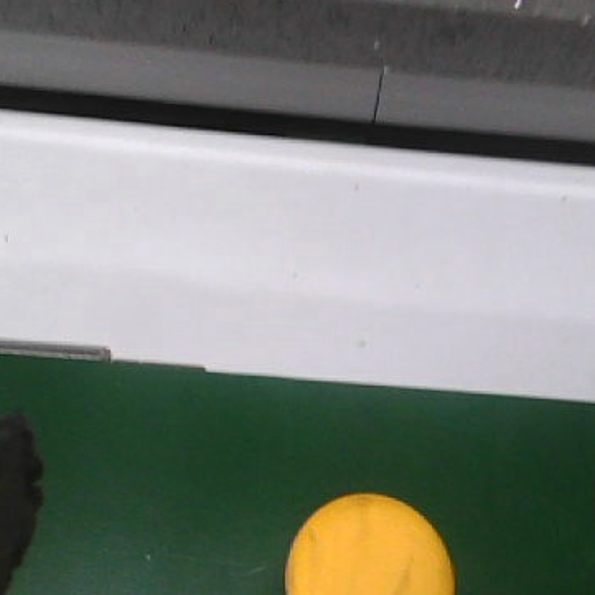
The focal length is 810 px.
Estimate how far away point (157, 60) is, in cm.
39.5
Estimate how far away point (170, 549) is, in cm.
25.0
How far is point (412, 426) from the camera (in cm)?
27.6
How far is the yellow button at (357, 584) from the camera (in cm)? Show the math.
Actual span ≈ 4.2 cm
Opposite edges: (285, 584), (454, 584)
Span in pixels = 454 − 285 = 169 px
Depth = focal length × actual span / span in pixels = 810 × 4.2 / 169 = 20.1 cm
